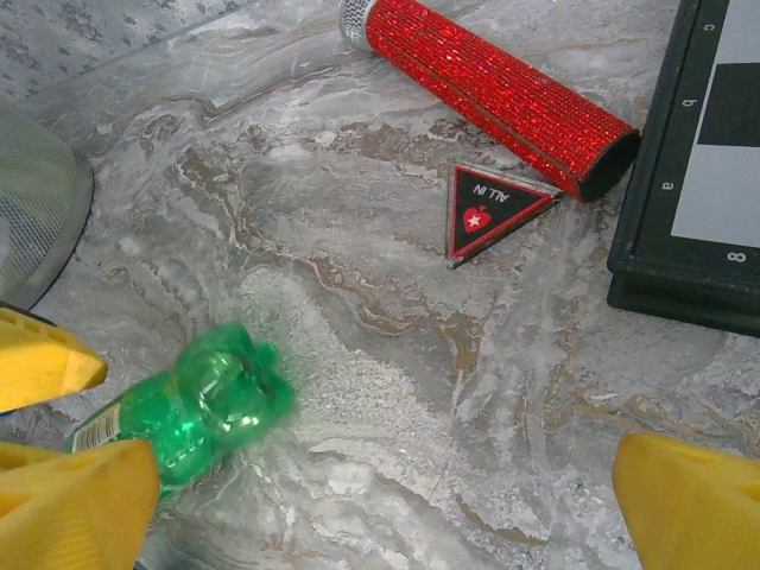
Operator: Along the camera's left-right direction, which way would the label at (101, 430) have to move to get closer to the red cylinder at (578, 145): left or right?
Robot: right
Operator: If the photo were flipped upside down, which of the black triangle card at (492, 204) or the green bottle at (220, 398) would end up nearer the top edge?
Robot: the green bottle
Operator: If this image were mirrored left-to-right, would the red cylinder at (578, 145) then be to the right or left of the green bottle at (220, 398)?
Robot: left
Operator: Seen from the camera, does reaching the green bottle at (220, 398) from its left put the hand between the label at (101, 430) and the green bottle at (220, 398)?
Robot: yes
